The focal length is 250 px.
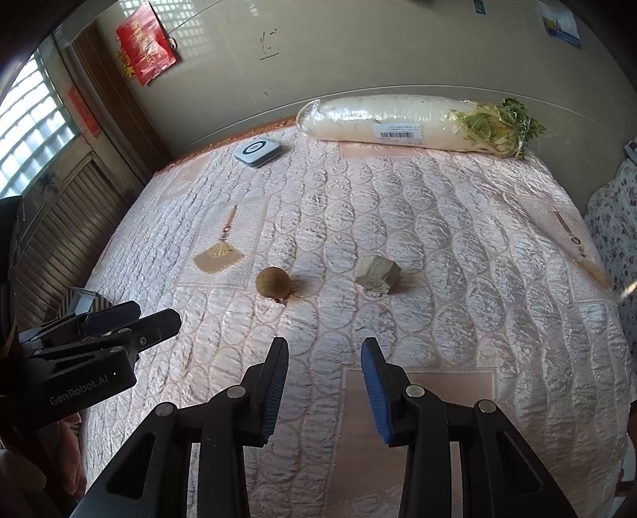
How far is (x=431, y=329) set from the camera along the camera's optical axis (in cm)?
15.3

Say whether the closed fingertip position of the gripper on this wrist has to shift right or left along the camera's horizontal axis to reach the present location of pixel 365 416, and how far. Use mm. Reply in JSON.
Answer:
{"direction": "right", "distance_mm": 27}

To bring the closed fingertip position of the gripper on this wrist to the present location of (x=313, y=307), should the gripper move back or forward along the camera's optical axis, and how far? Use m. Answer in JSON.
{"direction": "forward", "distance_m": 0.059}

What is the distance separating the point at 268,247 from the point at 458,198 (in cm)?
19.5

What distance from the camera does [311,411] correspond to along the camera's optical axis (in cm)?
14.6

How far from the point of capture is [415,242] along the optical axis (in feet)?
0.632

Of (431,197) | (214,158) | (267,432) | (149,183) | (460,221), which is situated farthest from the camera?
(149,183)

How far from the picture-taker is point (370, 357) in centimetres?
10.4

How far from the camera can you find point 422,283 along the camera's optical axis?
0.566 feet

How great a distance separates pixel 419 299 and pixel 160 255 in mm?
326

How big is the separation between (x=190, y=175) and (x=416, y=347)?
496mm

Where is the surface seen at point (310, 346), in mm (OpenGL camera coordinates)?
(-7, -46, -172)

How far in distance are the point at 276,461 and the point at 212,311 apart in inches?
5.64

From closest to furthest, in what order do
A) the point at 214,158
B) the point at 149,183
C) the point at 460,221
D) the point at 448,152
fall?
the point at 460,221
the point at 448,152
the point at 214,158
the point at 149,183

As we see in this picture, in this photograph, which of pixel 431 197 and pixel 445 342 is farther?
pixel 431 197

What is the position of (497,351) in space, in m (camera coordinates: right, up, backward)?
(0.119, -0.046, -0.129)

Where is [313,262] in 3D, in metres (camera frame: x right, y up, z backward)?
(-0.005, 0.017, -0.210)

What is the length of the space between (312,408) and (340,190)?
21.5 cm

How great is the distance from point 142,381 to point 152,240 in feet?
0.779

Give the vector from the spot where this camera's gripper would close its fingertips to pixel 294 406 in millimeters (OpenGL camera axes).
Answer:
(-19, -47, -21)

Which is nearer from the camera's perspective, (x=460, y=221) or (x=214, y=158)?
(x=460, y=221)

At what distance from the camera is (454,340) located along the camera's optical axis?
0.143 metres

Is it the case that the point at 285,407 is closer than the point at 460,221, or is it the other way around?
the point at 285,407

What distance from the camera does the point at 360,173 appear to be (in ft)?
0.854

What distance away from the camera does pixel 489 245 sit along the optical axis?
0.169 metres

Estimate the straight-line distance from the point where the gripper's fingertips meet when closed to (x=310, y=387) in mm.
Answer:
44

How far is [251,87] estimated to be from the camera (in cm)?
49.1
